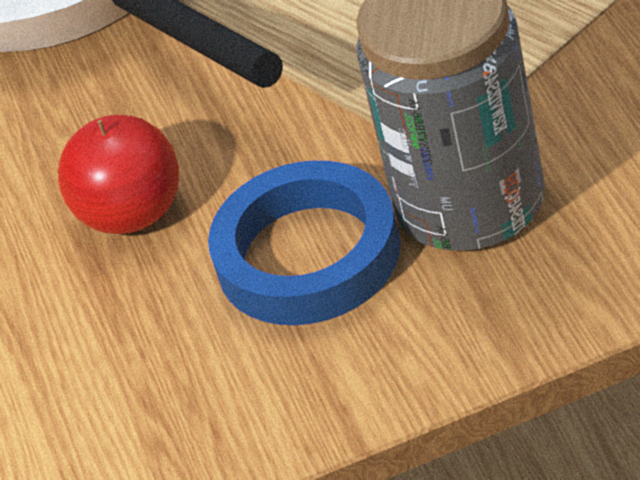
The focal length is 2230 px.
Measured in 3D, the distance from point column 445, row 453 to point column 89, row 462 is 0.6 ft.
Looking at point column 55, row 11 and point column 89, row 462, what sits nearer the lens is point column 89, row 462.
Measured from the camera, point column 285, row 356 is 4.0 ft away.
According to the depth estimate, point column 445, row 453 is 3.9 ft from the camera.
